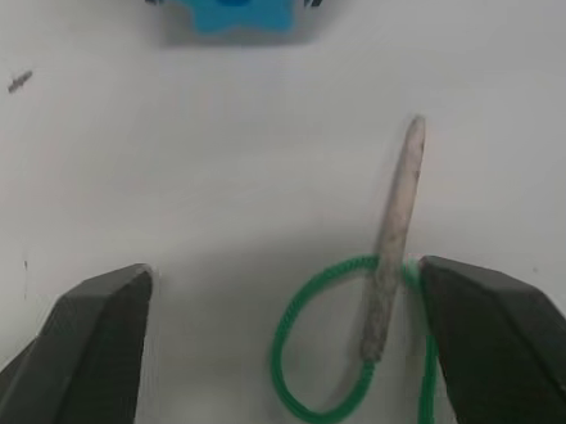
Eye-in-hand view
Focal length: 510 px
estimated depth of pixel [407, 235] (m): 0.110
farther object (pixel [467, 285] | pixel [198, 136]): pixel [198, 136]
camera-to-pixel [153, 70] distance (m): 0.122
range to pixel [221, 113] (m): 0.119
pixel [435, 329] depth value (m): 0.090
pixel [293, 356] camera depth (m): 0.104
